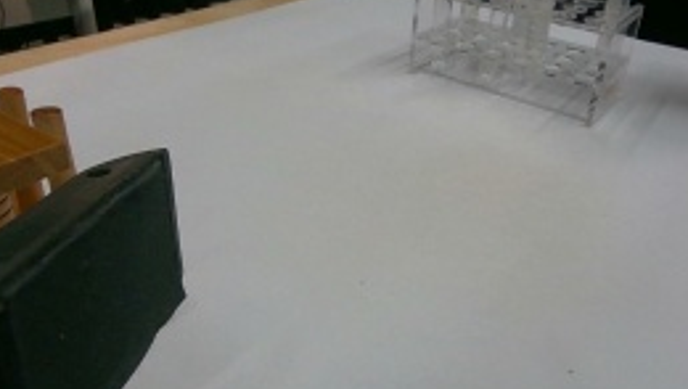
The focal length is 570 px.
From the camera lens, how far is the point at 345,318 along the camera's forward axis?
0.759ft

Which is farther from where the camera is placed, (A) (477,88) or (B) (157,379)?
(A) (477,88)

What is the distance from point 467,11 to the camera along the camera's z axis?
1.355 feet

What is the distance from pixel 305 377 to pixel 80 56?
1.191 ft

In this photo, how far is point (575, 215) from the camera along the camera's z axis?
0.296m

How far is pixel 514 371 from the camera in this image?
210 millimetres

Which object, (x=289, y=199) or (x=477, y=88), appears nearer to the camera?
(x=289, y=199)

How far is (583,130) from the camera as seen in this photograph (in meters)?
0.383

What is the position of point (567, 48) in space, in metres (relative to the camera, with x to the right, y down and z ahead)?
(0.154, -0.100, 0.375)

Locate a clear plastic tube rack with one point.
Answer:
(525,48)

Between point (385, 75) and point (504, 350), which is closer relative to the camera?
point (504, 350)

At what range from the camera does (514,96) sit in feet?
1.374

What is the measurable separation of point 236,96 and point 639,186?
0.272 metres

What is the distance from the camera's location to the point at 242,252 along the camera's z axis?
26.5 cm

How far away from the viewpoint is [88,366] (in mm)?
72

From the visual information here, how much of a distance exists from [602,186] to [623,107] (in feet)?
0.442

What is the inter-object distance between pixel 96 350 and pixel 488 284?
20.0 cm

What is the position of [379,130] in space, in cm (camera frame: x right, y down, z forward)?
(2.4, -4.2, 37.2)
